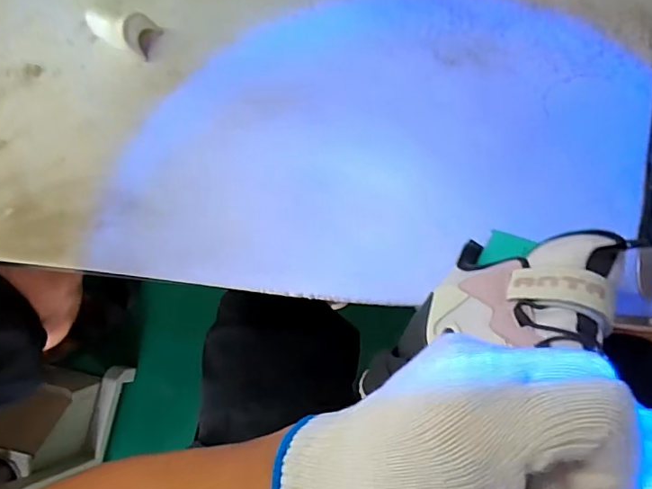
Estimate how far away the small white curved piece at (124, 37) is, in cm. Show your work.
Endpoints: (85, 11), (155, 43)
Physical size ~ 6.0 cm
Size in the image = sqrt((155 - 85)**2 + (43 - 11)**2) = 77 px
Focal length ~ 510 px
Depth = focal length * physical size / size in the image = 510 * 6.0 / 77 = 39.7 cm
